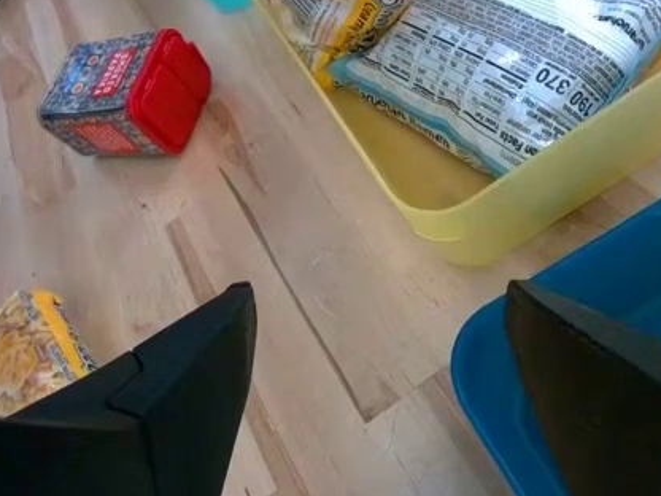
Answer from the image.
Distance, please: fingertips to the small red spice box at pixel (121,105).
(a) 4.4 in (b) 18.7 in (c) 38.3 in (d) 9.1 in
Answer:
(d) 9.1 in
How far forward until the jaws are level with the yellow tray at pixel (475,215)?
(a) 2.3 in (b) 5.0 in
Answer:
(a) 2.3 in
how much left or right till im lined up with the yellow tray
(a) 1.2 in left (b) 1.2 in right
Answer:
(b) 1.2 in right
